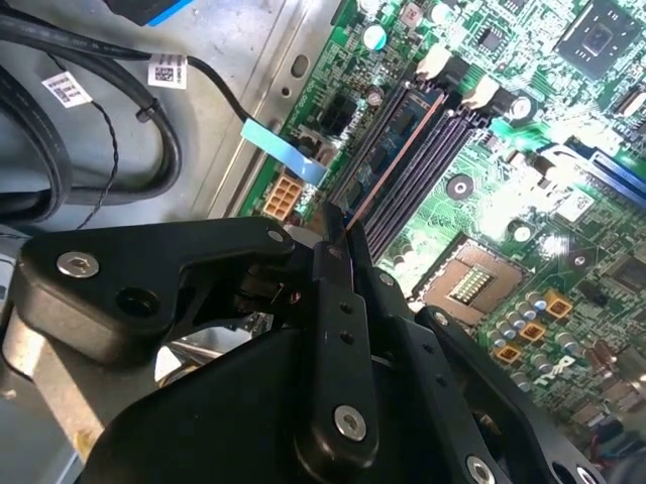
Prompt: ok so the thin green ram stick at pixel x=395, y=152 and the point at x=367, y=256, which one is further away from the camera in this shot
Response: the thin green ram stick at pixel x=395, y=152

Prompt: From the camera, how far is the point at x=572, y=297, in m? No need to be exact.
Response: about 0.20 m

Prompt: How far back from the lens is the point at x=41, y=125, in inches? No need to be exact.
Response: about 6 in

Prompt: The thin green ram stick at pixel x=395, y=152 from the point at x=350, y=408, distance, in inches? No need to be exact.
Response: about 5 in

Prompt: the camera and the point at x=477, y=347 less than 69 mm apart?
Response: no

